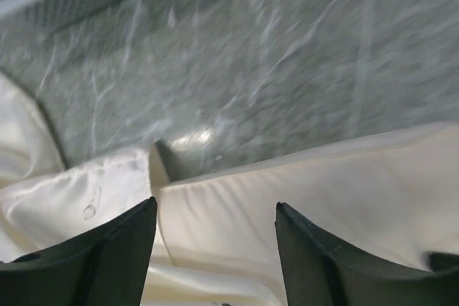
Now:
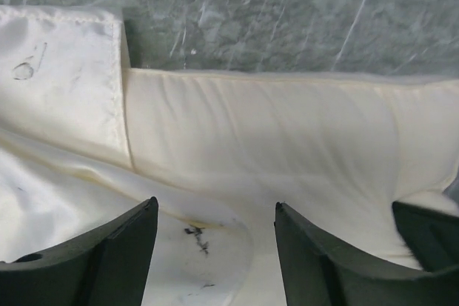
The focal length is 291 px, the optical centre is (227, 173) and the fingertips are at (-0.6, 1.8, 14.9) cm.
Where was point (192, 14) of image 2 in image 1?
[210, 128]
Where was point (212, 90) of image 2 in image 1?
[226, 189]
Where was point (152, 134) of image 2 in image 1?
[185, 238]
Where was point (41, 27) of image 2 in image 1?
[96, 176]
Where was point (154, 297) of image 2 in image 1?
out of view
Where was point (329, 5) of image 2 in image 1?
[328, 77]
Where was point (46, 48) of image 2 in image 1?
[101, 190]
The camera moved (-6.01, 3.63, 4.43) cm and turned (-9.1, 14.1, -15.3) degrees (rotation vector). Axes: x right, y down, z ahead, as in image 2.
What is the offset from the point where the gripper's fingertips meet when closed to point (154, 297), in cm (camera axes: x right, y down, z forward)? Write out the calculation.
Same point in image 1: out of view, so can't triangulate
Depth by eye ~ 21.3 cm
Right of the camera = (x - centre x) * depth / focal length = (154 - 227) * 21.3 / 291 = -5.3 cm
Down from the camera = (y - centre y) * depth / focal length = (297 - 173) * 21.3 / 291 = 9.1 cm
Offset = (right, down, depth) - fingertips = (-5.3, 9.1, 21.3) - (-0.6, 1.8, 14.9) = (-4.7, 7.3, 6.4) cm
Between the fingers? no
